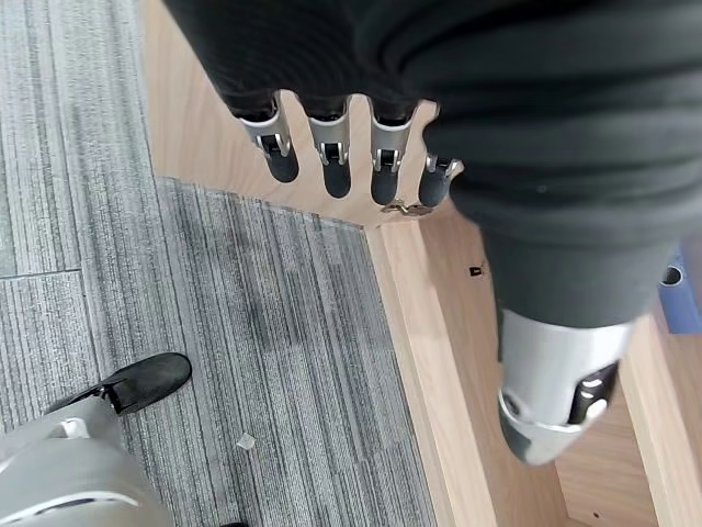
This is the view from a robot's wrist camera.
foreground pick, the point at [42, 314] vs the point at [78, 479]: the point at [78, 479]
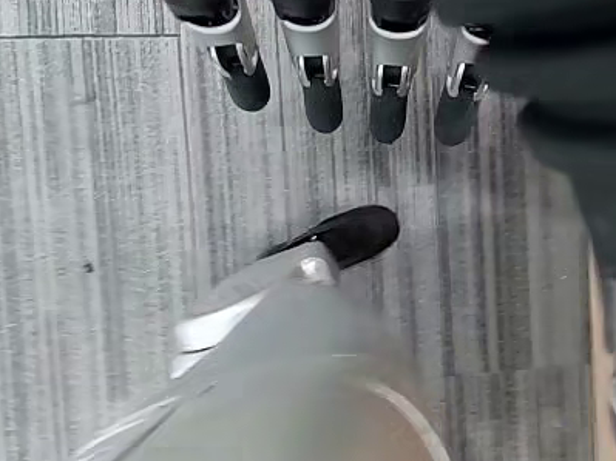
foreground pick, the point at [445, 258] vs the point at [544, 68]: the point at [544, 68]
